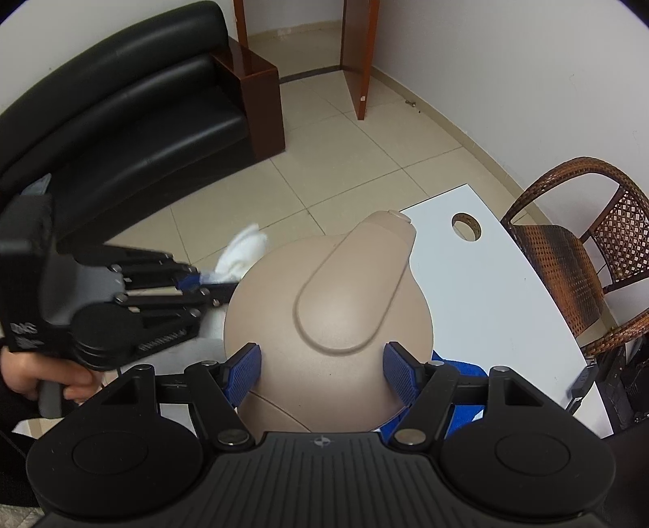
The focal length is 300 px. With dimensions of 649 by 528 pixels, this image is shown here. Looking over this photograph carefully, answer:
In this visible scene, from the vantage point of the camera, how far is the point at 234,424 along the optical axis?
0.210 ft

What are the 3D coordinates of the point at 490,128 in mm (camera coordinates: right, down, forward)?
(1035, -907, 1475)

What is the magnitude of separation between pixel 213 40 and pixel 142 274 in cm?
172.0

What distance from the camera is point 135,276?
0.627 ft

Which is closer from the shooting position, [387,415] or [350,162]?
[387,415]

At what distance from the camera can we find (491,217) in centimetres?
51.8

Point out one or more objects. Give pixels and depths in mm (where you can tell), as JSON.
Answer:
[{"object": "white table", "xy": [487, 292], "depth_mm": 455}, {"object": "blue cloth", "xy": [467, 369]}, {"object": "beige round container", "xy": [341, 300], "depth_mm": 186}, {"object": "black sofa", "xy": [122, 113], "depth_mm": 1207}, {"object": "wicker chair", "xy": [568, 252], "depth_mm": 896}]

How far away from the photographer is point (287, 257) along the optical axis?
206 millimetres

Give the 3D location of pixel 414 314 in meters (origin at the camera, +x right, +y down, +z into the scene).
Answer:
(0.061, 0.024, 0.190)

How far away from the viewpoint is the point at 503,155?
1.497 metres

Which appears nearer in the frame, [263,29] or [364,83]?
[364,83]

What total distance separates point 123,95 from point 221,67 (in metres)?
0.577

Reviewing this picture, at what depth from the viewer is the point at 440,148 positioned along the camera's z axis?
172.1 centimetres

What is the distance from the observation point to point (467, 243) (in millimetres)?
490

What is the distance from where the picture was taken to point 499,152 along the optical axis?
1.504m

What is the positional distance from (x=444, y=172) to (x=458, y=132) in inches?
15.93

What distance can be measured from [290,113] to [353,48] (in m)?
0.661

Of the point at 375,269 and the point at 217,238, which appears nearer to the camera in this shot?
the point at 375,269
